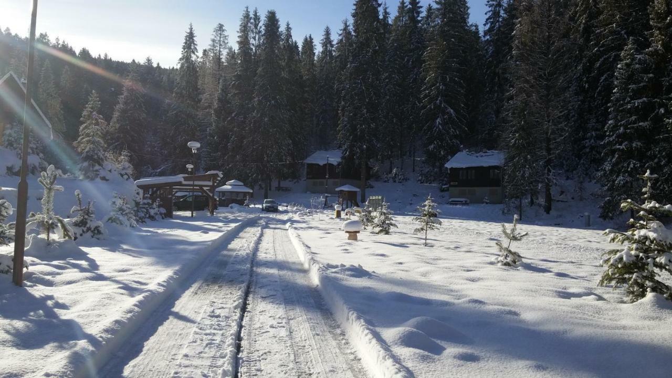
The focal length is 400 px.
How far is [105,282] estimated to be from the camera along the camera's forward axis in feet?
23.7

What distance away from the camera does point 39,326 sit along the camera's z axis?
4742 millimetres

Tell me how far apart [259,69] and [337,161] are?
15774 millimetres

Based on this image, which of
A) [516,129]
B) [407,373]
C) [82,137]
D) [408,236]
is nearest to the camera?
[407,373]

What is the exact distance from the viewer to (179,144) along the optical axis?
5866cm

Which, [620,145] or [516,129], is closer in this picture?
[620,145]

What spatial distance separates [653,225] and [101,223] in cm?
1413

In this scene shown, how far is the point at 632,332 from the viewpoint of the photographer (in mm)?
4863

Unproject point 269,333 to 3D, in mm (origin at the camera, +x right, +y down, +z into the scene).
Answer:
(-849, 1835, 5082)

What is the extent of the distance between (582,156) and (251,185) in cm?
3813

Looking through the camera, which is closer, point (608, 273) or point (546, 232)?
point (608, 273)

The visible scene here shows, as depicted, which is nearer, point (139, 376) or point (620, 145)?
point (139, 376)

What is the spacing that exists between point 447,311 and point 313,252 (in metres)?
6.40

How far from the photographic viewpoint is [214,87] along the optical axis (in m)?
71.6

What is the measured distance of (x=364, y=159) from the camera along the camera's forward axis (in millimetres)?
46844

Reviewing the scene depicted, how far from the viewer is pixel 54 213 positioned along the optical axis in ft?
53.5

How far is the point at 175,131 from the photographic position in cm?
5966

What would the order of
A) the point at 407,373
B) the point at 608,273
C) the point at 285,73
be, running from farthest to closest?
the point at 285,73
the point at 608,273
the point at 407,373

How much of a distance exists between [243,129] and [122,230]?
4135 cm

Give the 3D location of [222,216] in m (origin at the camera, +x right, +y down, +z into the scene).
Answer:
(-8.33, 1.99, 29.48)

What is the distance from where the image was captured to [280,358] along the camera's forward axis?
433 centimetres

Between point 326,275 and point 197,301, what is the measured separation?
2.55m

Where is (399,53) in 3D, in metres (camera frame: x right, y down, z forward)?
(9.24, -19.74, 58.47)
